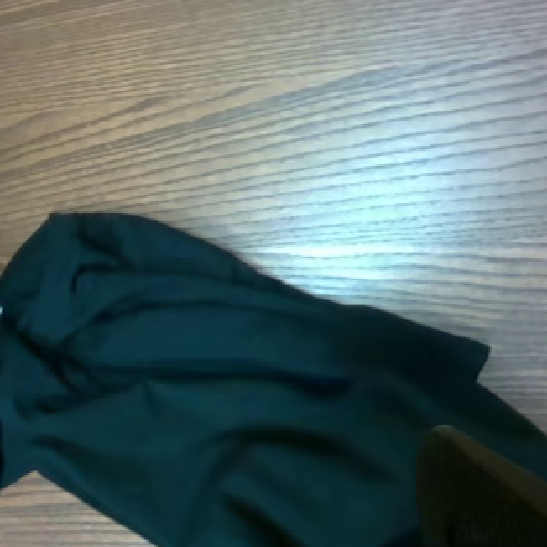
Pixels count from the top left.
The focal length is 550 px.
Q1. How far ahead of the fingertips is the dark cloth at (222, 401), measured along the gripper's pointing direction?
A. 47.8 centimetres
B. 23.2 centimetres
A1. B

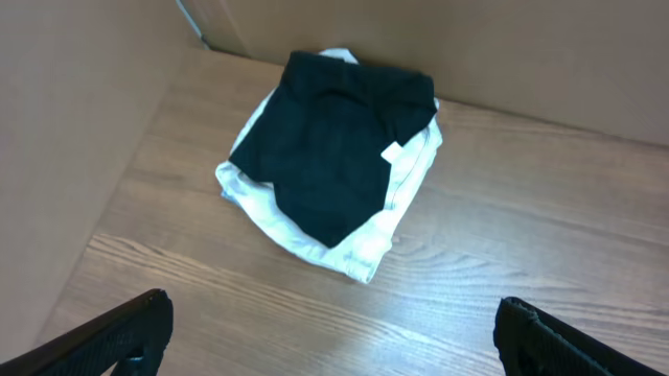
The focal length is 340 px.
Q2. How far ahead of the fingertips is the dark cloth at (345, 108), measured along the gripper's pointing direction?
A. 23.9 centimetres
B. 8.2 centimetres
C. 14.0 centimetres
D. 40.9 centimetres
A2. D

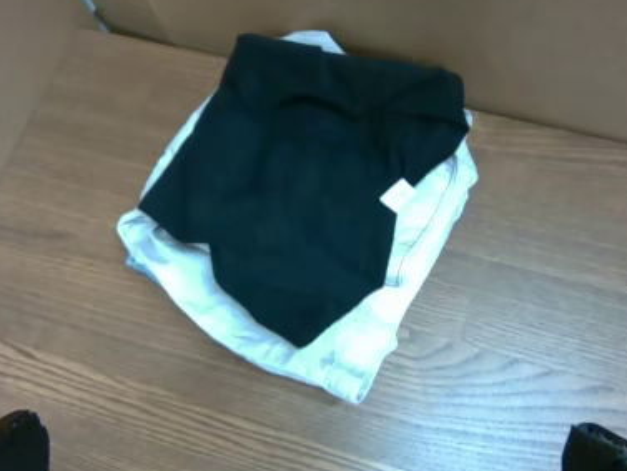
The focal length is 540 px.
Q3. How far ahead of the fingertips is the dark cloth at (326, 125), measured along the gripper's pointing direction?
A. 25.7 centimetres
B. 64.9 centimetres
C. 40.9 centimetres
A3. C

